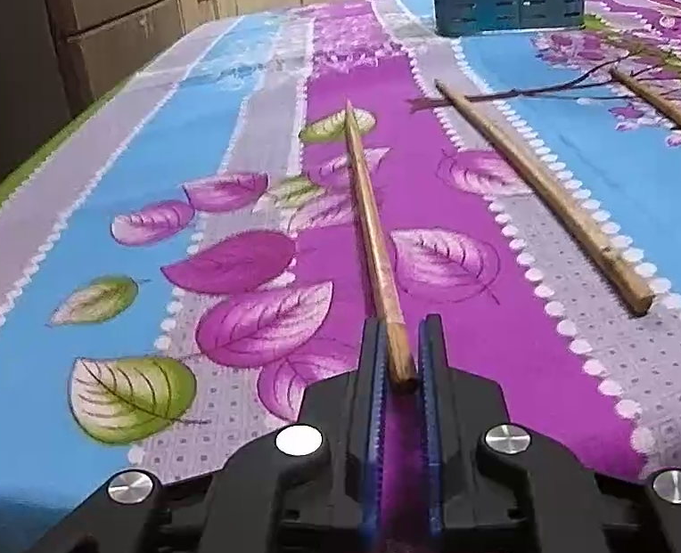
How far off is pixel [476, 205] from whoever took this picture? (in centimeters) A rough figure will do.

In camera coordinates, pixel [476, 205] has a depth of 21cm.

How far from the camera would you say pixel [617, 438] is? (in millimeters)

The range from the camera to pixel [617, 438] is 113mm.

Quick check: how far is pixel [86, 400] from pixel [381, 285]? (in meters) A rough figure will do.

The Euclidean distance from pixel [86, 400] to pixel [381, 285] measures 0.10m.

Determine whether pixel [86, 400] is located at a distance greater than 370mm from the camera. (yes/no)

no

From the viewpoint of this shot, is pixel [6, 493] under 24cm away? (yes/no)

yes

